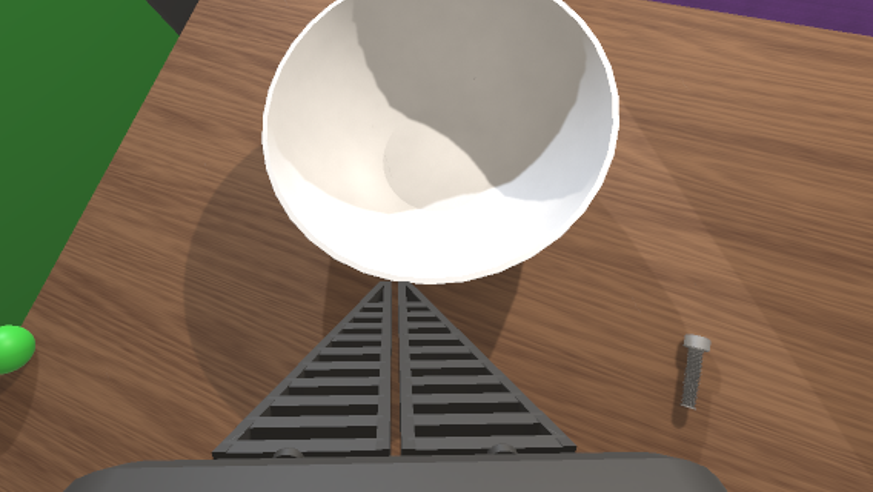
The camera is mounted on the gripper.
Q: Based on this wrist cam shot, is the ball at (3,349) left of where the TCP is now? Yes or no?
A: Yes
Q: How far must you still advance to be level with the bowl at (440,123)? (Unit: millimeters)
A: Around 190 mm
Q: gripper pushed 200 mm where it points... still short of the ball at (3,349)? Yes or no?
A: No
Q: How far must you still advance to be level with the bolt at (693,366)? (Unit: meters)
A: Around 0.061 m
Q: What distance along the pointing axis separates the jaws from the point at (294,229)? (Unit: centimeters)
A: Around 15.8 cm
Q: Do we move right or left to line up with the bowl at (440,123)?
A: Right
